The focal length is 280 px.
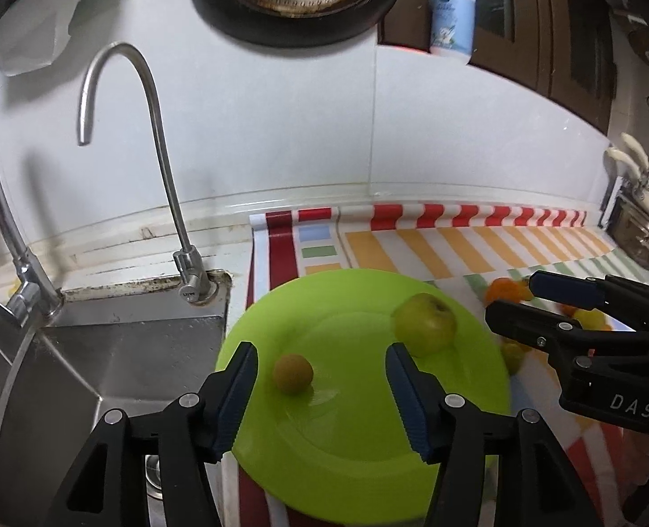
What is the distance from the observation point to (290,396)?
6.87 inches

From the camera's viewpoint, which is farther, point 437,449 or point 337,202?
point 337,202

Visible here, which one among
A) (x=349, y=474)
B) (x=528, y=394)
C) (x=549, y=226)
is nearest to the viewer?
(x=349, y=474)

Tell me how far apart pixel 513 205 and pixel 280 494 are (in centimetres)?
49.9

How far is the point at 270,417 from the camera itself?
15.6 cm

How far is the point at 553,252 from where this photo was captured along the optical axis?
346mm

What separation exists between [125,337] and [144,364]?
0.053 meters

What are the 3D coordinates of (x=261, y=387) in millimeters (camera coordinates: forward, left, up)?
(173, 43, -86)

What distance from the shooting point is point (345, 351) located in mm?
210

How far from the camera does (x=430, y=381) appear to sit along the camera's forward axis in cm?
8.4

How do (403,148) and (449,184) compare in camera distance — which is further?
(449,184)

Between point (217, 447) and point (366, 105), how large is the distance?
341mm

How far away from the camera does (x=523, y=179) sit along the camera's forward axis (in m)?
0.380

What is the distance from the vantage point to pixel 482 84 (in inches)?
10.86

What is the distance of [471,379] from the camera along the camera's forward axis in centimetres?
17.5

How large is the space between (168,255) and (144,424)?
0.314 m

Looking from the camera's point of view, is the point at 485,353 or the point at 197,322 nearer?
the point at 485,353

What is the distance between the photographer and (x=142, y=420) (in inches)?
2.44

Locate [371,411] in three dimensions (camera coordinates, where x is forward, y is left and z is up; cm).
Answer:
(16.8, -3.3, -10.1)

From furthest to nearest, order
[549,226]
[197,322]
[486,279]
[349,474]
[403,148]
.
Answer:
1. [549,226]
2. [403,148]
3. [486,279]
4. [197,322]
5. [349,474]

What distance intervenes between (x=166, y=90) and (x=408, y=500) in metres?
0.420

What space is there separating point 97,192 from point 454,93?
1.636 ft

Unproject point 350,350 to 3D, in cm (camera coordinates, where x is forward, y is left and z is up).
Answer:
(21.0, -2.1, -6.9)
